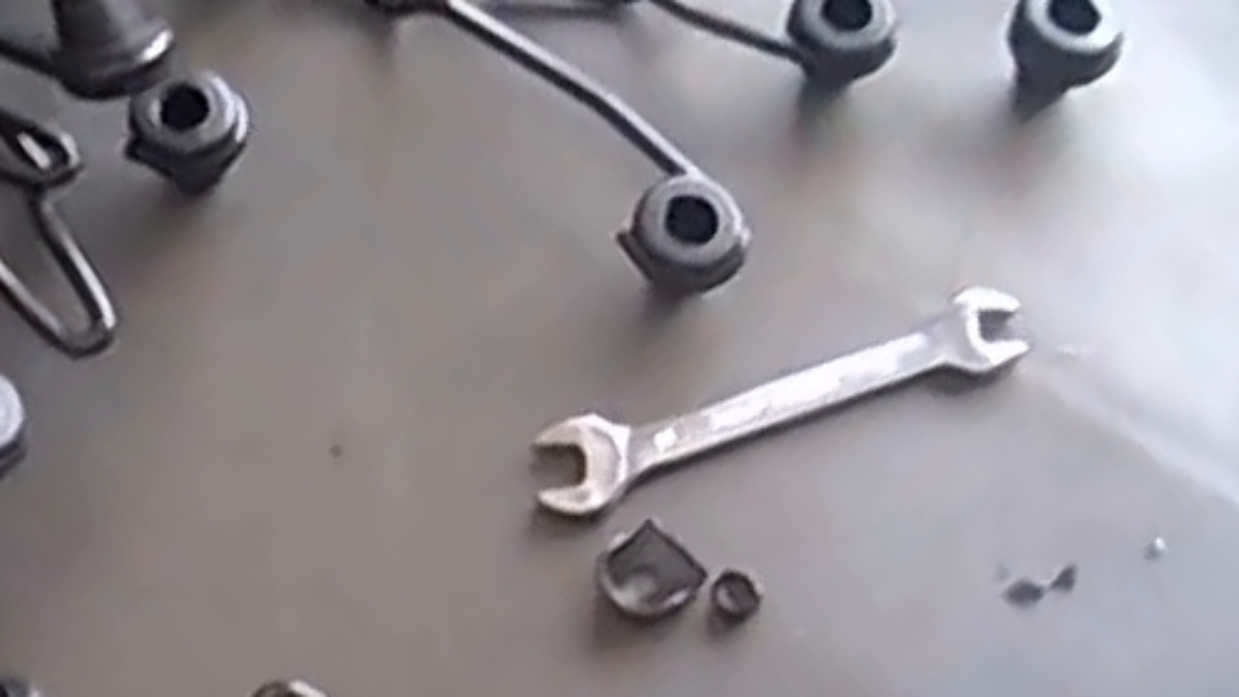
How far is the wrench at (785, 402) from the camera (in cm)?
47.6
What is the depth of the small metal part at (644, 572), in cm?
45.6
